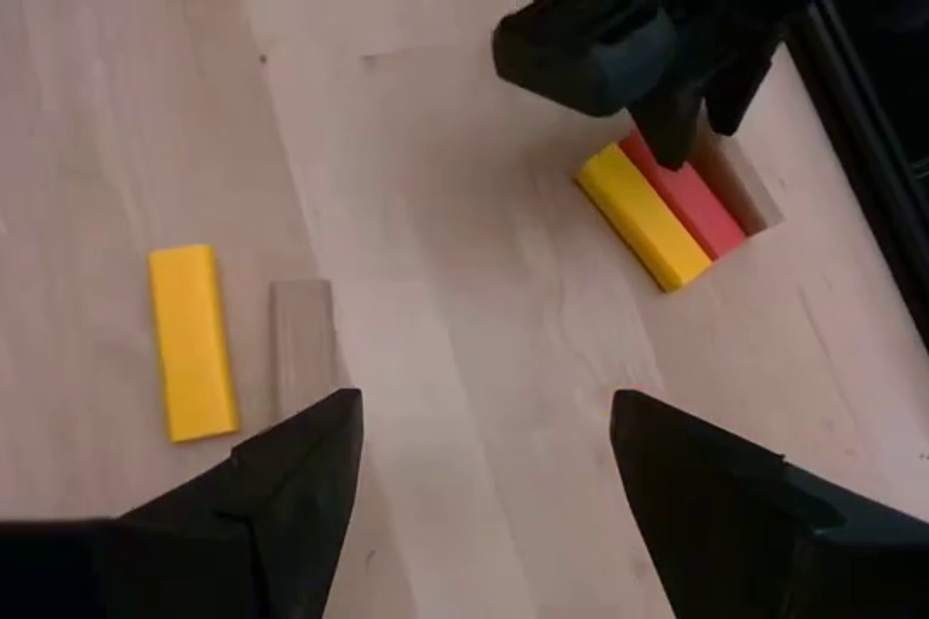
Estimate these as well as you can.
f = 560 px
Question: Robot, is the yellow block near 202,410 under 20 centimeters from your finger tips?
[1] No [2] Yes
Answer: [2] Yes

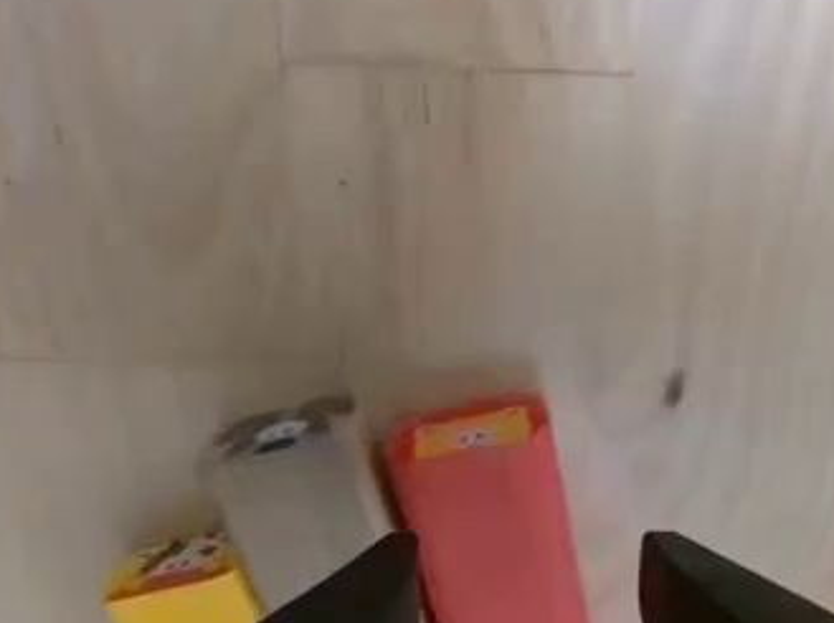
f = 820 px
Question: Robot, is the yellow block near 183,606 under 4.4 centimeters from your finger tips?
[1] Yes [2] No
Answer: [2] No

